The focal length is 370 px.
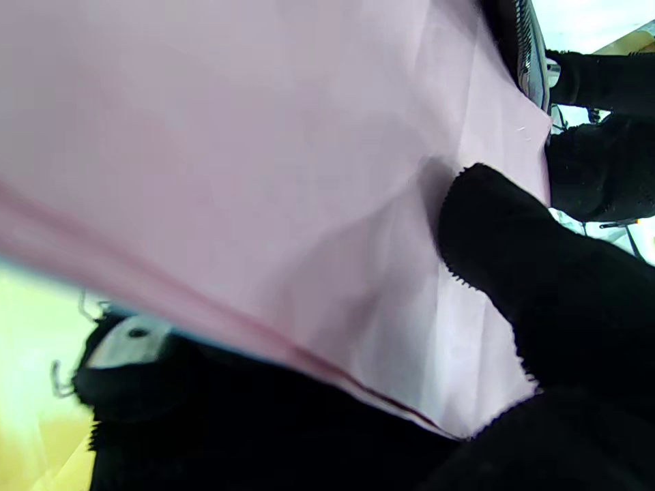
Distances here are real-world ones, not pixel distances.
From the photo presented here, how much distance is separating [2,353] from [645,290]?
47.6 cm

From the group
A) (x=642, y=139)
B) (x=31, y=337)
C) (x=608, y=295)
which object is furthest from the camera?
(x=31, y=337)

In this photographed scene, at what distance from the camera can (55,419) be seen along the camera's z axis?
0.363 m

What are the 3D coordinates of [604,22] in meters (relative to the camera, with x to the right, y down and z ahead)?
(0.409, -0.330, 0.533)

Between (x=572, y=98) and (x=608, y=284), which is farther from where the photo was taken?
(x=572, y=98)

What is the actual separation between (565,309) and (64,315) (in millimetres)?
464

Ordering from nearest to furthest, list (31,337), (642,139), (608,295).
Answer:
(608,295), (642,139), (31,337)

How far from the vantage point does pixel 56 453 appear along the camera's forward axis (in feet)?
1.165

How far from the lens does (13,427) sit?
34.4cm

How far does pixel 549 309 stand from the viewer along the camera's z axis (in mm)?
62

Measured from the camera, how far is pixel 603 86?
6.18 inches

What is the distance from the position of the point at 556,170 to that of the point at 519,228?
13.4 cm

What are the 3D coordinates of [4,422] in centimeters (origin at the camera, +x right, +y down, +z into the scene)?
(-29.3, 16.1, 34.1)

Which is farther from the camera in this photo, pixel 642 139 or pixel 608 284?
pixel 642 139

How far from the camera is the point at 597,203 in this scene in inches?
6.97

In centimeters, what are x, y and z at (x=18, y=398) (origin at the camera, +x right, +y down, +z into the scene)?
(-28.9, 14.4, 35.3)

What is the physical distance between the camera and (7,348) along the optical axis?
1.182ft

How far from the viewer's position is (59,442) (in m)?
0.359

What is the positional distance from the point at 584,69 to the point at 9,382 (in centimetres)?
49.8

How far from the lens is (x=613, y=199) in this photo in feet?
0.567

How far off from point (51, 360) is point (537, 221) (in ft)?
1.492

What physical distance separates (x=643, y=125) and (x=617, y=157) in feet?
0.053
